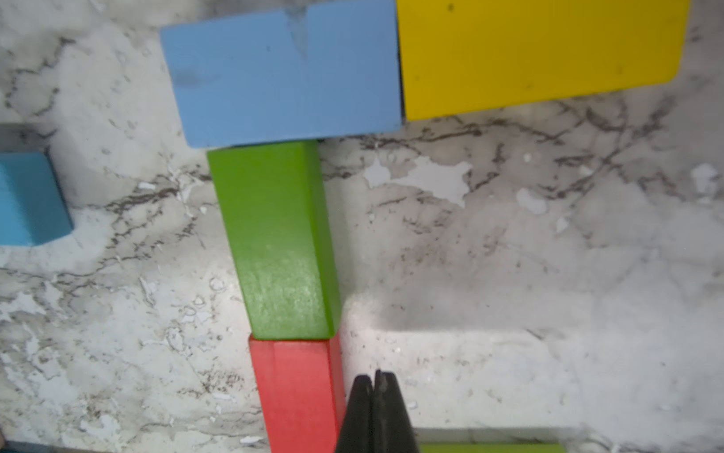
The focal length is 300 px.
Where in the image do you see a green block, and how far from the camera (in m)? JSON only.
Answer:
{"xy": [278, 240], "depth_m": 0.090}

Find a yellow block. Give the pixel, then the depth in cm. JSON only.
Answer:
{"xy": [536, 39], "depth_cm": 6.5}

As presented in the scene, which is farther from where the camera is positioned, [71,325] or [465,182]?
[71,325]

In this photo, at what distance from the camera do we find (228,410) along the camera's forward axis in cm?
13.9

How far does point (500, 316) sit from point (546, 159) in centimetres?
5.2

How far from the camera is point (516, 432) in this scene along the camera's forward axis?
0.397 feet

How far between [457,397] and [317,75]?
0.12 m

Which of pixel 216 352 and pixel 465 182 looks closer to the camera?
pixel 465 182

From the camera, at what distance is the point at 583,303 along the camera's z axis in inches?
3.91

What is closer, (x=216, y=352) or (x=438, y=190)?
(x=438, y=190)

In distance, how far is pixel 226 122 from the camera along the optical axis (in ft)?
0.26

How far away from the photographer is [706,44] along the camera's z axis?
7.3 cm

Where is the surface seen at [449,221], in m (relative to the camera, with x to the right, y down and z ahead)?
(0.029, -0.002, 0.096)

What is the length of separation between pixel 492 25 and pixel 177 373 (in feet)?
0.55

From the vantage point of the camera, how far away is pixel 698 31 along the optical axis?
7.3 centimetres

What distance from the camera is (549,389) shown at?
112 millimetres

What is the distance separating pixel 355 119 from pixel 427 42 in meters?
0.02

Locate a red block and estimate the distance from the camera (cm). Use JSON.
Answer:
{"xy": [296, 402], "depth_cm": 11.0}

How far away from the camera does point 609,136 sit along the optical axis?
83mm

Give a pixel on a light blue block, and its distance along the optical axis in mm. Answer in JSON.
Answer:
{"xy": [281, 71], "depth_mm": 75}

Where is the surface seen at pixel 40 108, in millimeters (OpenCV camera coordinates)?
(-110, -37, 103)
